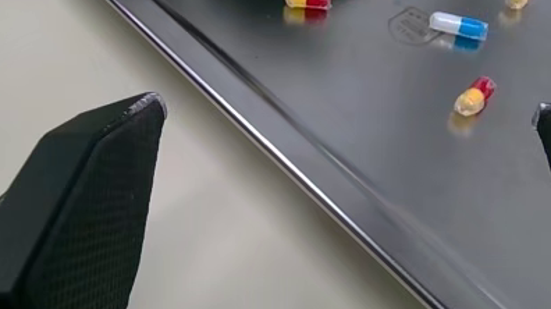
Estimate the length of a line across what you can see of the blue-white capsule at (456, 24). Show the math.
Physical span ≈ 2.4 cm
Endpoints: (431, 19), (488, 32)
Apparent span = √((488 - 431)² + (32 - 19)²) = 58 px
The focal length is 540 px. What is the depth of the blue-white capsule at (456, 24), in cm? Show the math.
Depth = focal length · physical span / apparent span = 540 · 2.4 / 58 = 22.3 cm
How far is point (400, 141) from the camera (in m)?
0.180
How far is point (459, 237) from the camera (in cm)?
15.6
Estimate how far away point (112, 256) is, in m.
0.075
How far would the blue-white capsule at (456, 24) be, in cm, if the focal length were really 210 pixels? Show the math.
Depth = focal length · physical span / apparent span = 210 · 2.4 / 58 = 8.7 cm
